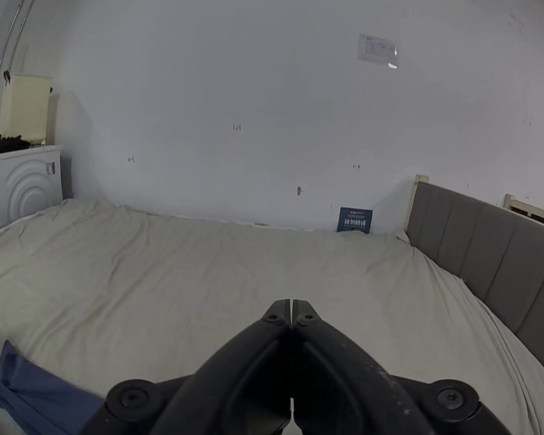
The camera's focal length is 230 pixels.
i need the depth for the point at x=134, y=295
Report lengths in m. Reply in plain English. The camera sees the point at x=134, y=295 at a depth of 0.494m.
i need the depth for the point at x=320, y=344
Report lengths in m. Reply in plain English. The camera sees the point at x=320, y=344 at a depth of 0.071m.
i need the depth for the point at x=114, y=94
Report lengths in m. Reply in plain English. The camera sees the point at x=114, y=94 at a depth of 1.051m.
i need the depth for the point at x=202, y=185
Report lengths in m. Reply in plain English. The camera sees the point at x=202, y=185 at a depth of 1.158m.
i need the depth for the point at x=436, y=28
Report lengths in m. Reply in plain English. The camera sees the point at x=436, y=28 at a depth of 0.761m.
i need the depth for the point at x=95, y=182
Report lengths in m. Reply in plain English. The camera sees the point at x=95, y=182 at a depth of 1.225m.
The point at x=134, y=295 and the point at x=114, y=94: distance in m? Reply in plain English. From the point at x=134, y=295 to the point at x=114, y=94 it is 1.238m.
Tell me how far it is between the point at x=363, y=224 and the point at x=436, y=28. Report lengths in m. Reply in plain English. The distance of the point at x=363, y=224 from the point at x=436, y=28 is about 1.259m.
